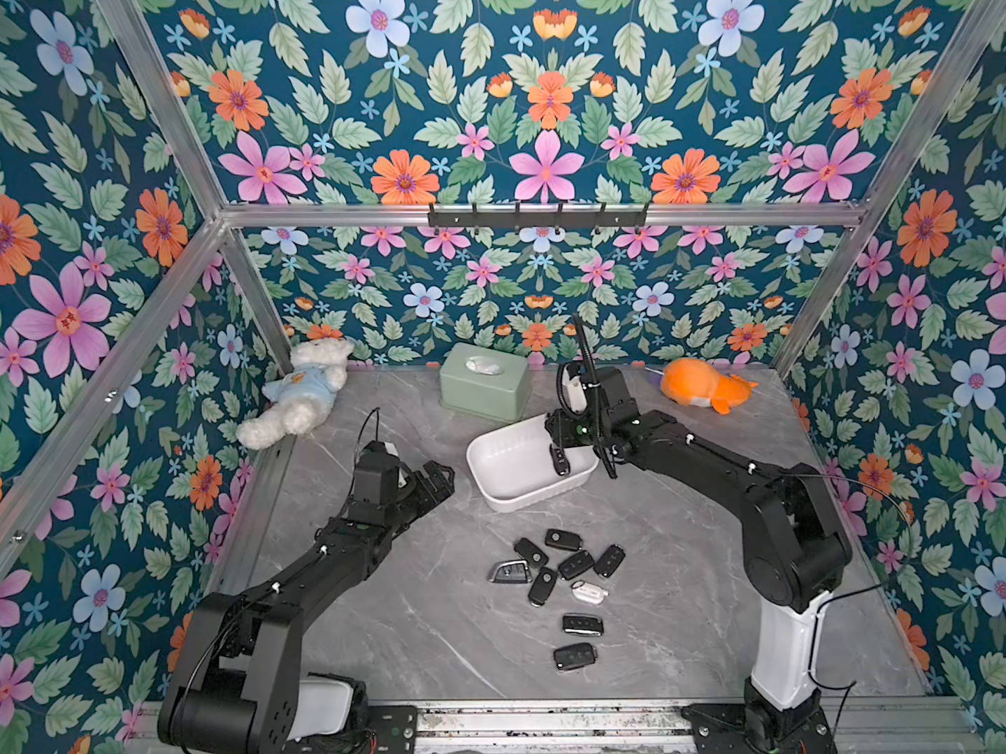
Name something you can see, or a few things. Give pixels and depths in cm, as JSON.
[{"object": "black VW car key", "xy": [542, 587], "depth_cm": 88.8}, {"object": "white teddy bear plush", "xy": [299, 402], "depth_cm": 97.4}, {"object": "black car key", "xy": [609, 562], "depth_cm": 90.9}, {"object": "black hook rail", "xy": [475, 217], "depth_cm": 93.8}, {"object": "black car key bottom", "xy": [576, 655], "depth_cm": 80.7}, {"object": "black car key", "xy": [562, 539], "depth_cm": 94.1}]
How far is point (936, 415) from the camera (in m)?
0.81
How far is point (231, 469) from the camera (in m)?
1.04
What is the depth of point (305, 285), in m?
1.08
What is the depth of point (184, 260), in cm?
85.2
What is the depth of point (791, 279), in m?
1.07
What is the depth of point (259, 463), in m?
1.11
